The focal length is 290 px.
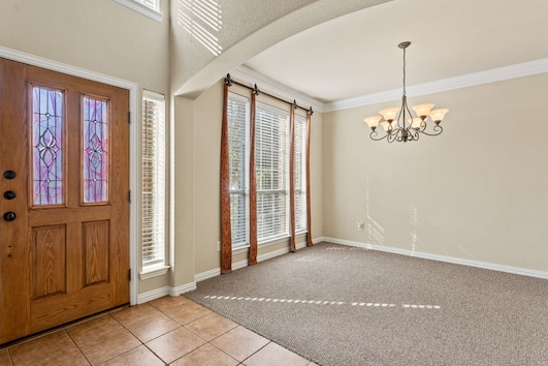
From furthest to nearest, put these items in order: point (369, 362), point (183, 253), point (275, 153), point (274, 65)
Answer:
point (275, 153) → point (274, 65) → point (183, 253) → point (369, 362)

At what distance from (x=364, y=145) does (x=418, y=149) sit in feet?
2.87

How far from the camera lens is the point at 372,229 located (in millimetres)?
5256

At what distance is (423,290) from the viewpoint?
3309 millimetres

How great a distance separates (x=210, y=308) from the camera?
8.73 feet

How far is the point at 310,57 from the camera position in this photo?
3623mm

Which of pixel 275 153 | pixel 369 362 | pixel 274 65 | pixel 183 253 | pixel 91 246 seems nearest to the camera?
pixel 369 362

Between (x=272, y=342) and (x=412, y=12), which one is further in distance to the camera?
(x=412, y=12)

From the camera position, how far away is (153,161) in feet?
9.52

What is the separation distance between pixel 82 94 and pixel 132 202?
3.30 feet

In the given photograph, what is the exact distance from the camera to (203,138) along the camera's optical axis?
3.52m

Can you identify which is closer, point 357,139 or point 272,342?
point 272,342

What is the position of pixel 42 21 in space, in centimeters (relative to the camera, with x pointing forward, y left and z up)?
(209, 175, 122)

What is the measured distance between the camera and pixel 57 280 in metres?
2.14

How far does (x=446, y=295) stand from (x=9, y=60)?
14.6 ft

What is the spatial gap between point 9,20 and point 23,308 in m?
2.08

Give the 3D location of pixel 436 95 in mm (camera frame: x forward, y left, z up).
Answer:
(4690, -2459, 1326)

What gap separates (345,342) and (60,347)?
2095 millimetres

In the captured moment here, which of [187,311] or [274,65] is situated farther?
[274,65]

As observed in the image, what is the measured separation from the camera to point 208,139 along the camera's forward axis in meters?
3.58

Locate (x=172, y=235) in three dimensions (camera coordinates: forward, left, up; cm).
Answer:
(294, 108, -56)

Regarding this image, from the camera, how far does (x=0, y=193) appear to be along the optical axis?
6.11ft

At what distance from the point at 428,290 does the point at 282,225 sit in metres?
2.28
